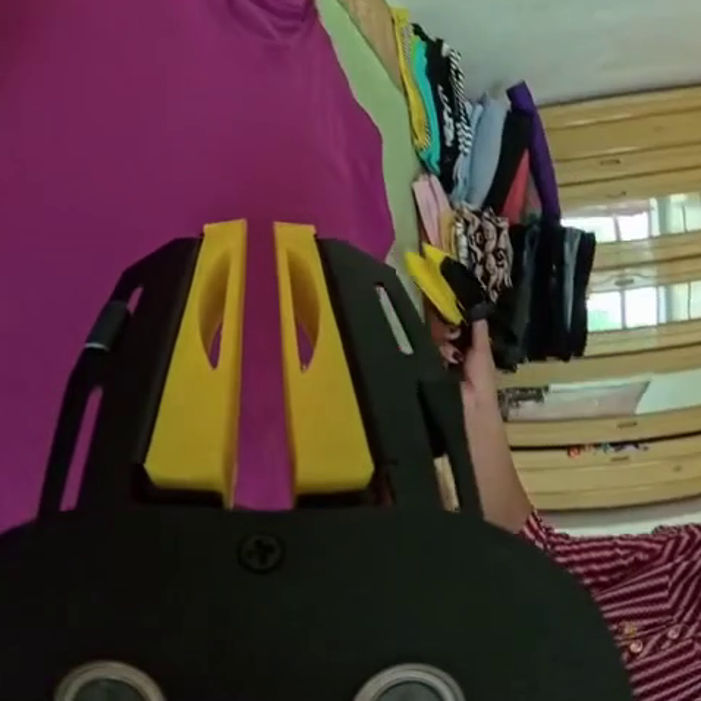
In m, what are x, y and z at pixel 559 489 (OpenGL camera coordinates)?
(1.137, -0.785, -2.126)

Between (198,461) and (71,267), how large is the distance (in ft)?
0.558

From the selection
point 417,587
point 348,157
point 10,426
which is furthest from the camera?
point 348,157

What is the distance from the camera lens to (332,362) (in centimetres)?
8.6

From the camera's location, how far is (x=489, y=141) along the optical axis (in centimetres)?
140.3

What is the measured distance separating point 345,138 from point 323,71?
102mm

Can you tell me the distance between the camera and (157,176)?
230 millimetres

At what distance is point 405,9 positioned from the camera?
98.4cm

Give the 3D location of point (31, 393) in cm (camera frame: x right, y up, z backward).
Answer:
(-14.8, -2.9, -16.2)

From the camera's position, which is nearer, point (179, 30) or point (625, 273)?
point (179, 30)

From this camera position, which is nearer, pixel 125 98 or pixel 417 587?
pixel 417 587

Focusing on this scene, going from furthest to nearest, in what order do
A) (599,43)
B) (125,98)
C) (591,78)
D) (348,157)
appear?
(591,78)
(599,43)
(348,157)
(125,98)

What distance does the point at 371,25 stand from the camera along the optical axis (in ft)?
2.501

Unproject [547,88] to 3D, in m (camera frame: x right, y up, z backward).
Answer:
(1.003, 1.142, -1.613)

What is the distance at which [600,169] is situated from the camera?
69.44 inches

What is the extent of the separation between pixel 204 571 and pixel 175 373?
40 mm

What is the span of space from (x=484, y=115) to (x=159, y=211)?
1.531 meters

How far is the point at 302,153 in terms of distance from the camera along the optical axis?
0.428m

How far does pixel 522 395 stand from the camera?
7.267 feet

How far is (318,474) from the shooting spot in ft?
0.234

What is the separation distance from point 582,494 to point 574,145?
1793mm

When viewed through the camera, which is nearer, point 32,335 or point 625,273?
point 32,335

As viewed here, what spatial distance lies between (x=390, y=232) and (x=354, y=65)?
315mm
